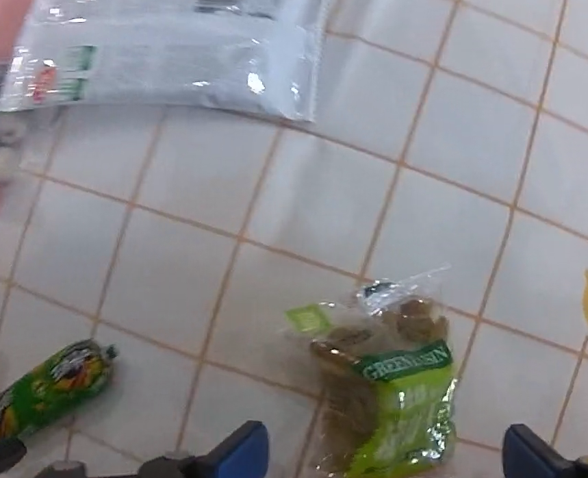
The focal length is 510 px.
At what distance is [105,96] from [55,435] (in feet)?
0.459

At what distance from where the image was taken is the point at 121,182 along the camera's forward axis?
0.203m

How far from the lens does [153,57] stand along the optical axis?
7.63 inches

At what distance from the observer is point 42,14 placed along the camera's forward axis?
0.196 metres

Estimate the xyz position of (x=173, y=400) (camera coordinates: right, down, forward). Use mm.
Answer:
(-49, 61, 190)

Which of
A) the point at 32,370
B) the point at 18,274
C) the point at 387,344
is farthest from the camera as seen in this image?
the point at 18,274

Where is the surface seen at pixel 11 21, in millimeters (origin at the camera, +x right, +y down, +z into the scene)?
(-151, -116, 221)

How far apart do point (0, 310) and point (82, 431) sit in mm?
65

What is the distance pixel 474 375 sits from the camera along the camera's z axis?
183 mm

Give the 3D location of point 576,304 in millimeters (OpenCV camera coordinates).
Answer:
(114, 24, 184)

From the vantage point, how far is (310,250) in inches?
7.62

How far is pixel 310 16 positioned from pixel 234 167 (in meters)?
0.074

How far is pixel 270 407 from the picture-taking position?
0.612 ft

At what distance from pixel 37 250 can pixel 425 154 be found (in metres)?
0.167

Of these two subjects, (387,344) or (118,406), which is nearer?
(387,344)

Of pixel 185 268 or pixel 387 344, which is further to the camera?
pixel 185 268

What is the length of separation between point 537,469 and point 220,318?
0.422 ft

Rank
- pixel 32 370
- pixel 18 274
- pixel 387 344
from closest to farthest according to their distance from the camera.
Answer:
pixel 387 344
pixel 32 370
pixel 18 274

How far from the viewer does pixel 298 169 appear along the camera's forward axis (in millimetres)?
198

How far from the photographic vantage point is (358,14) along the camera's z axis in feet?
0.680

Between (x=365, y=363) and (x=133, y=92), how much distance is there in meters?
0.137

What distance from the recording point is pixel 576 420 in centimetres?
17.7
